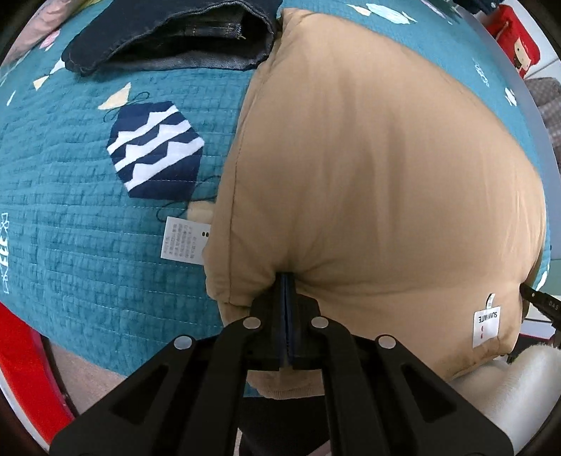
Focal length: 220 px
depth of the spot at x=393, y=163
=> About 0.117 meters from the camera.
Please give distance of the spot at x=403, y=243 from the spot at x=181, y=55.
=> 0.210 meters
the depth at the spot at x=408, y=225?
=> That's 0.117 meters.
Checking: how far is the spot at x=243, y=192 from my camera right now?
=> It's roughly 0.101 meters from the lens.
